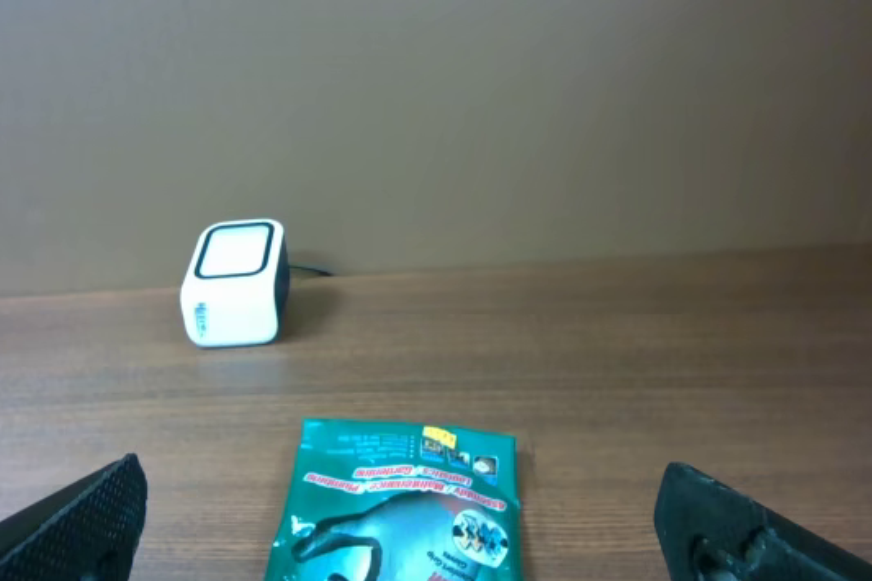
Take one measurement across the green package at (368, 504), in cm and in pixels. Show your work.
Physical span: about 13.2 cm
Edges: (287, 504), (519, 504)
Apparent span = 519 - 287 = 232 px
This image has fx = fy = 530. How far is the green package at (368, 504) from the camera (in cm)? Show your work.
Depth = focal length * physical span / apparent span = 530 * 13.2 / 232 = 30.2 cm
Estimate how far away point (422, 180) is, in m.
0.595
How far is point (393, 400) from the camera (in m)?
0.421
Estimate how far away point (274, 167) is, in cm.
59.4
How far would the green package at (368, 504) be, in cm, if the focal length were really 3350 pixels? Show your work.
Depth = focal length * physical span / apparent span = 3350 * 13.2 / 232 = 190.6 cm
